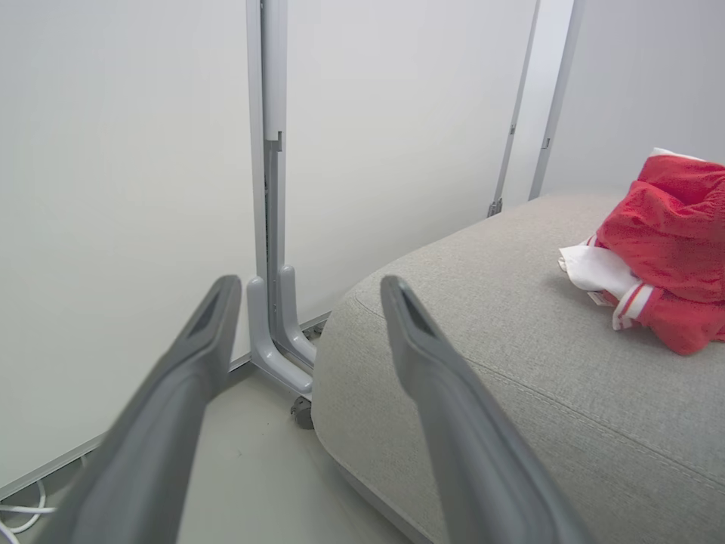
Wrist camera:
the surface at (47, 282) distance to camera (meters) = 0.407
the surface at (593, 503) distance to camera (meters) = 0.289
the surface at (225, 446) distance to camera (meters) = 0.623
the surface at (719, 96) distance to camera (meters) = 1.012
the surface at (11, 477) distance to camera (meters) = 0.436
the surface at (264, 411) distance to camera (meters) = 0.700
